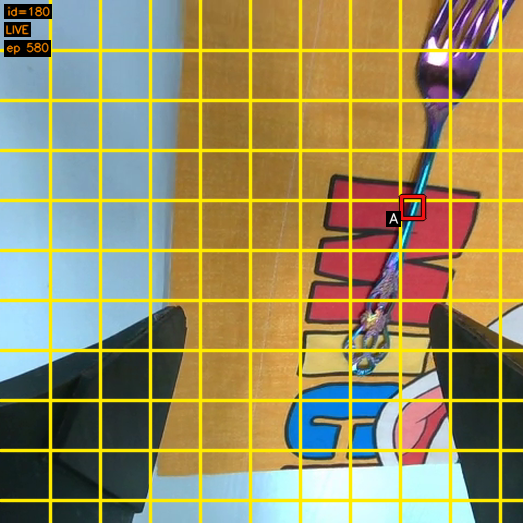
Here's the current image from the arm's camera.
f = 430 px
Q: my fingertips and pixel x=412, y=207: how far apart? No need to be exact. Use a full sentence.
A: The distance from the fingertips to pixel x=412, y=207 is 8 centimeters.
